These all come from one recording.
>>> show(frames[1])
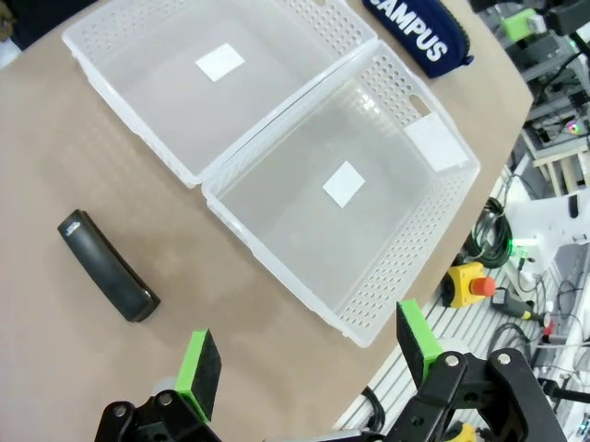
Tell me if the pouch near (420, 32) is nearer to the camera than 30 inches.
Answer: Yep
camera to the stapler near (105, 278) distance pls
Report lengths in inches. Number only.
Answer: 10.2
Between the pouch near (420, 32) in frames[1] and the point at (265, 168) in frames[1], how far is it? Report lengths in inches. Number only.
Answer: 12.5
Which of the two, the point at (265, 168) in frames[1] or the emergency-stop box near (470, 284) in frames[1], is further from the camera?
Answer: emergency-stop box near (470, 284) in frames[1]
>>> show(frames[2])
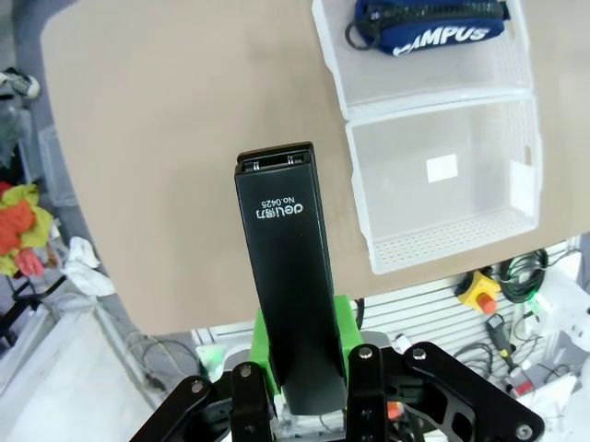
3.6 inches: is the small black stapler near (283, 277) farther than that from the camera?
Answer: Yep
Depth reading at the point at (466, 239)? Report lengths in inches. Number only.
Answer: 19.4
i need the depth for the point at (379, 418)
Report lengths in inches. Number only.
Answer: 3.1
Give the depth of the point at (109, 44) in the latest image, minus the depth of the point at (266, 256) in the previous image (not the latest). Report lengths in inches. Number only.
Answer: 3.0
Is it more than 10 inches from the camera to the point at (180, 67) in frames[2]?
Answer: Yep
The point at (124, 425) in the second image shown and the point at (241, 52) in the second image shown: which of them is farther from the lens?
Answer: point at (124, 425) in the second image shown
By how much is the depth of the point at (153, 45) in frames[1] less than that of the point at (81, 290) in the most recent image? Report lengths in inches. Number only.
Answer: 43.3
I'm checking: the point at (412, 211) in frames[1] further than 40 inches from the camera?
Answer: Nope
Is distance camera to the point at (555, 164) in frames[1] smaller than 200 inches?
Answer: Yep
